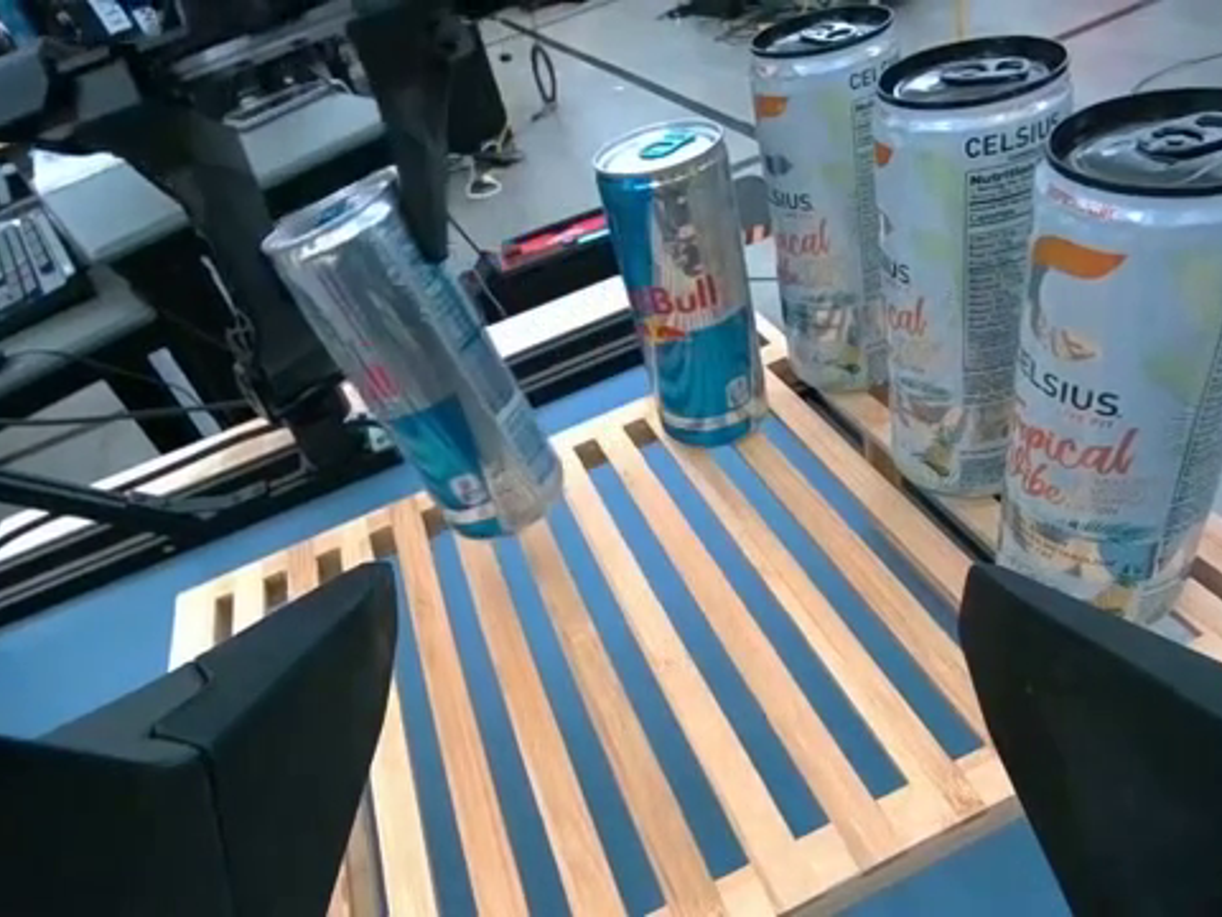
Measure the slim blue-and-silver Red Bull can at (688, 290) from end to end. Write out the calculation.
True span ≈ 13.9 cm
Edge pixels: (652, 125), (722, 441)
Apparent span = √((722 − 652)² + (441 − 125)²) = 324 px
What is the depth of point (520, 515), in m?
0.330
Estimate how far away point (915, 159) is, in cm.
24.3
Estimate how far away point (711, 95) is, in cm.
368.1
